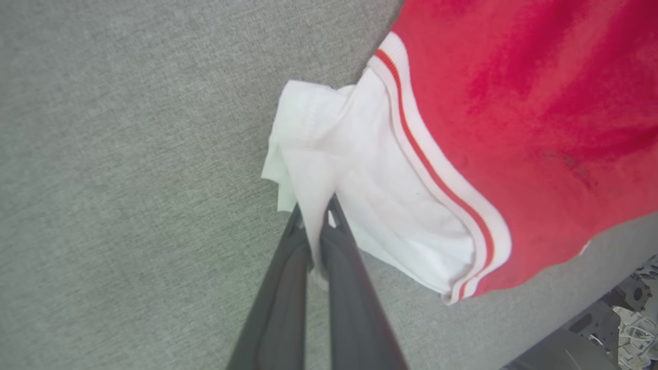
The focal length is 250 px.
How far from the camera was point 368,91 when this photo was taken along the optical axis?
0.121m

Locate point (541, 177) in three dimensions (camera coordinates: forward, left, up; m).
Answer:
(0.136, -0.119, -0.001)

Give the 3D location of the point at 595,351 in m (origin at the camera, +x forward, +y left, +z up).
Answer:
(0.286, -0.336, -0.223)

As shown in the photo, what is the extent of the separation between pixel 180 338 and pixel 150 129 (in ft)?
0.343

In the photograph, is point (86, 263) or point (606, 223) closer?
point (86, 263)

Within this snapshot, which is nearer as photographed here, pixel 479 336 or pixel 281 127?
pixel 281 127

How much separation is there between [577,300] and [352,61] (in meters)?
0.222

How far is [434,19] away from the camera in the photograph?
0.125 meters

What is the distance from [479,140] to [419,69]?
0.050 meters

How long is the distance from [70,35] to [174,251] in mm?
115

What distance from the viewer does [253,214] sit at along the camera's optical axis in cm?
12.3

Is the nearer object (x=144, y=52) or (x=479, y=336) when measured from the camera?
(x=144, y=52)

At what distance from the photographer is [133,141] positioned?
0.376ft

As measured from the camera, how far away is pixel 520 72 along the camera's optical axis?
0.134 meters

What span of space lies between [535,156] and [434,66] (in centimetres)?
7.9

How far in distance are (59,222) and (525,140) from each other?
0.243m

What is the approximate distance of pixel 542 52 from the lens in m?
0.134

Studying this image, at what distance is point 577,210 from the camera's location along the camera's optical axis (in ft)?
0.441

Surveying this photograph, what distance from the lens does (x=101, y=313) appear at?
0.115 m

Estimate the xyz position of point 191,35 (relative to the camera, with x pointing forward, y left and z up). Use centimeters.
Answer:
(11.7, 6.6, 6.7)

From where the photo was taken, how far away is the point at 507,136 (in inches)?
5.33
